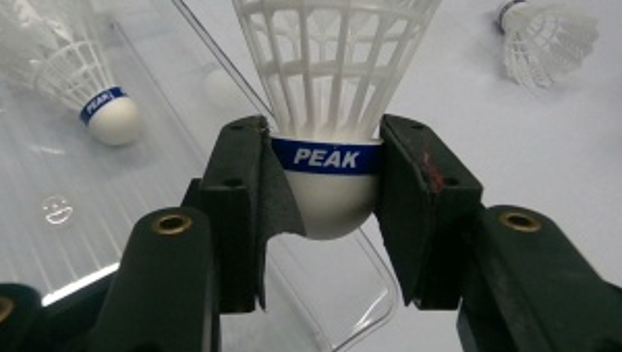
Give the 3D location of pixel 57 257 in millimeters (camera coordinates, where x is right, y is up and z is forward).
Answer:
(-114, -37, 198)

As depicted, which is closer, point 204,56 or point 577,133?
point 204,56

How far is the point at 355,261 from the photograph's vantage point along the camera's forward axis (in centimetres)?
23.1

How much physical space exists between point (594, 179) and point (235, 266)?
0.994ft

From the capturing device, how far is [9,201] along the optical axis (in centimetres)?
20.6

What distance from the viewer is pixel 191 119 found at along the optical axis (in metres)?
0.257

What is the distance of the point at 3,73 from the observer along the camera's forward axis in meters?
0.214

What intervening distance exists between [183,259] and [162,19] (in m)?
0.270

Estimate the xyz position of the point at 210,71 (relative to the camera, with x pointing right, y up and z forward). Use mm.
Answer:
(-63, 65, 280)

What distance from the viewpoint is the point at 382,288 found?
226mm

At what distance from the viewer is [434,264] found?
0.082 m

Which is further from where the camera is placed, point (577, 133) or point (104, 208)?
point (577, 133)

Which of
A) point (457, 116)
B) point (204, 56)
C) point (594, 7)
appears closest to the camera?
point (204, 56)

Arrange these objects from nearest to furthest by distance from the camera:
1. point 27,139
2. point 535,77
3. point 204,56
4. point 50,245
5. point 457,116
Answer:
point 50,245 → point 27,139 → point 204,56 → point 457,116 → point 535,77

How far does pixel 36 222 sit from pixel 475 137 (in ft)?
0.852

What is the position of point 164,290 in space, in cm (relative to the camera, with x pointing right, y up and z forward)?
(-2.0, -1.6, 6.0)

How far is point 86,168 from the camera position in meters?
0.224

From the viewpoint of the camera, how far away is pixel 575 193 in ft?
0.964

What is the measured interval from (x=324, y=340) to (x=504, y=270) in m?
0.153

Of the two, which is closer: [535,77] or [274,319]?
[274,319]

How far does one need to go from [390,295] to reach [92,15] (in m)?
0.204

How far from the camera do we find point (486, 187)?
279 mm

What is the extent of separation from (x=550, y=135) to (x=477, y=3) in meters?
0.142
